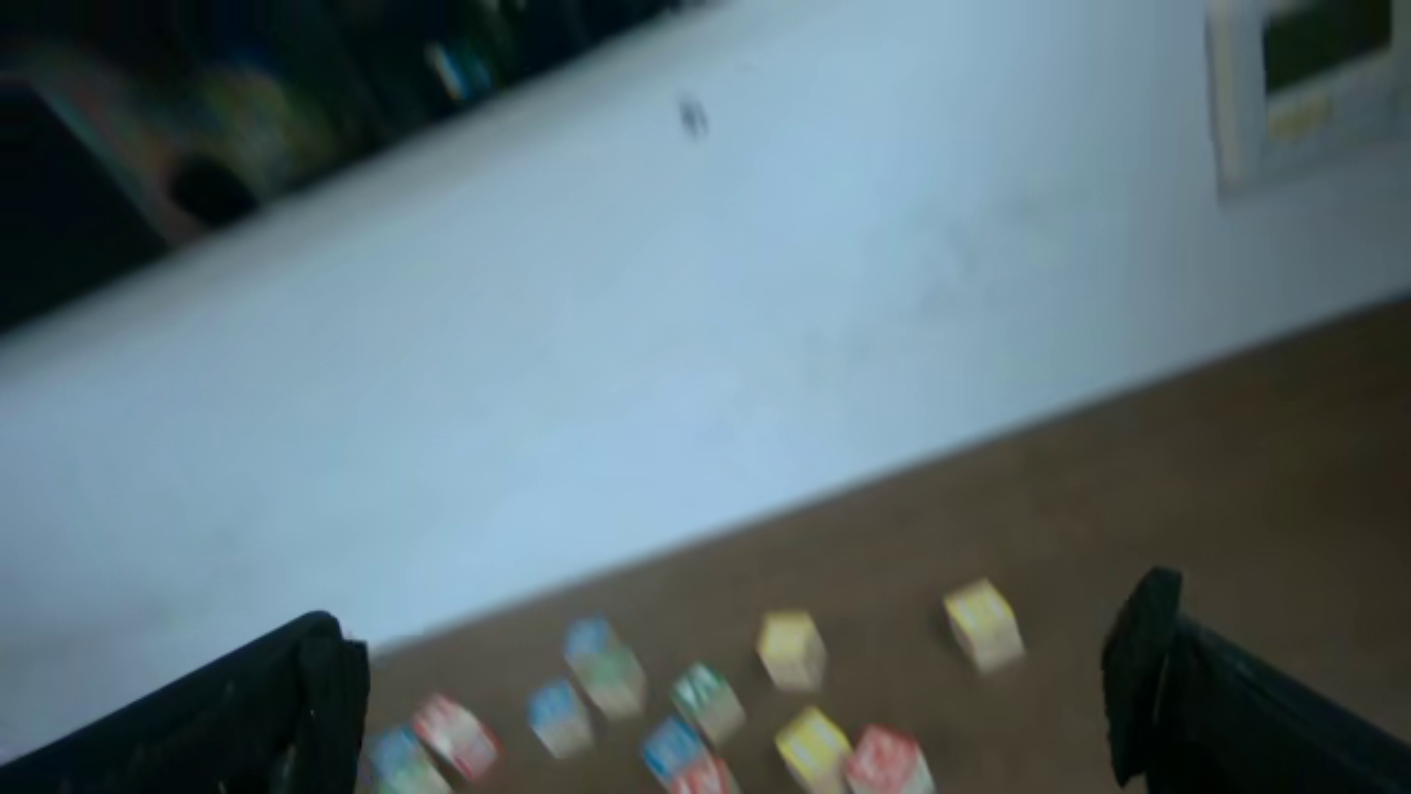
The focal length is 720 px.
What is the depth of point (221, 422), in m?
0.600
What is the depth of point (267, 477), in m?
0.623
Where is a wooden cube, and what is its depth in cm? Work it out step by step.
Position in the image: (889, 748)
Endpoints: (849, 759), (924, 759)
Size in the image = 924 - 849 = 75 px
Real size ~ 3.9 cm
Distance from the camera = focal length * real size / size in the image = 720 * 3.9 / 75 = 37.4 cm
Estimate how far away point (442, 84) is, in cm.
49.8
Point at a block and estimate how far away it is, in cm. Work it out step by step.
Position in the image: (977, 607)
Endpoints: (957, 639), (1010, 613)
Size in the image = sqrt((1010 - 957)**2 + (639 - 613)**2) = 59 px
Real size ~ 3.5 cm
Distance from the camera = focal length * real size / size in the image = 720 * 3.5 / 59 = 42.7 cm
